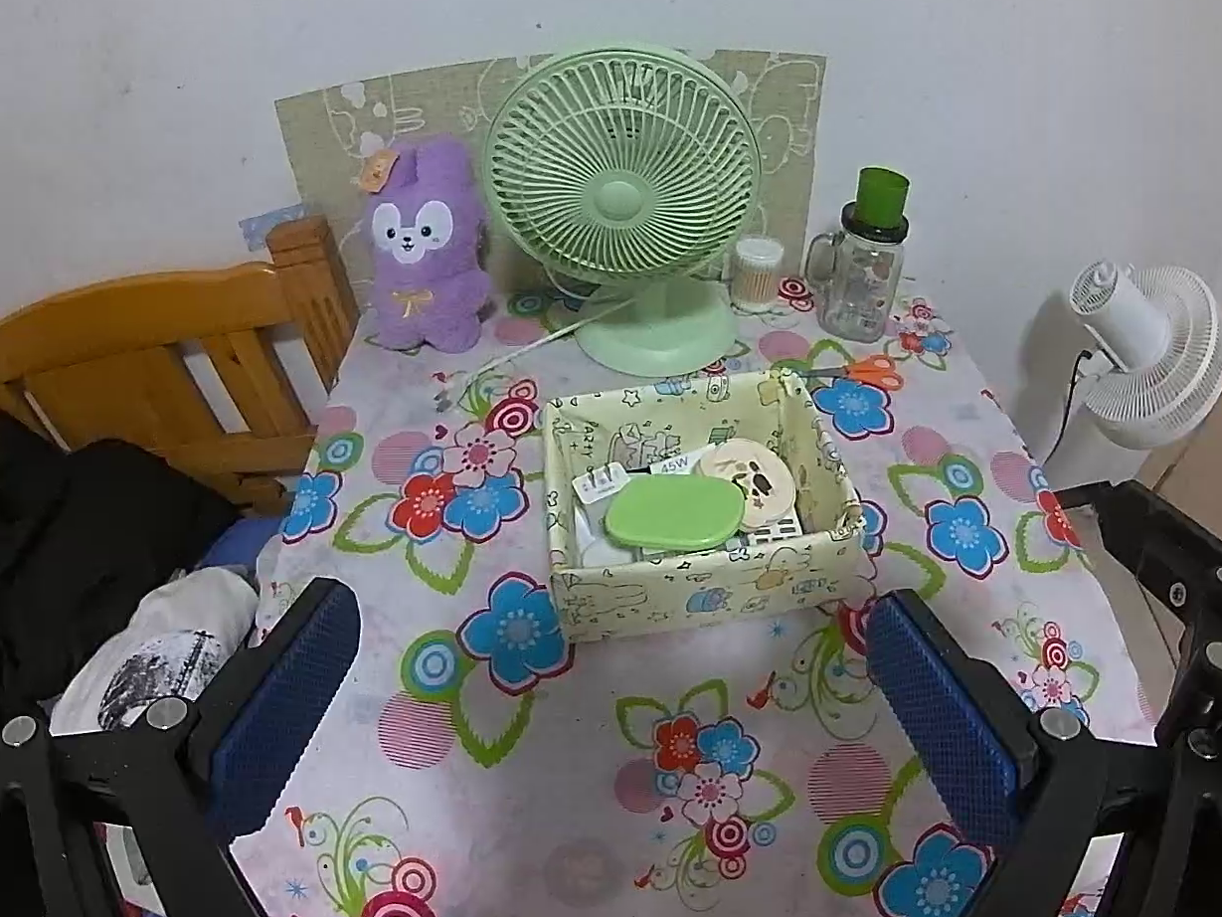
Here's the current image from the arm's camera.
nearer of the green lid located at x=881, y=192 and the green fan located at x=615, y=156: The green fan.
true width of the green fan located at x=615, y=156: 0.212 metres.
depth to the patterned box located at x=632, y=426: 0.461 metres.
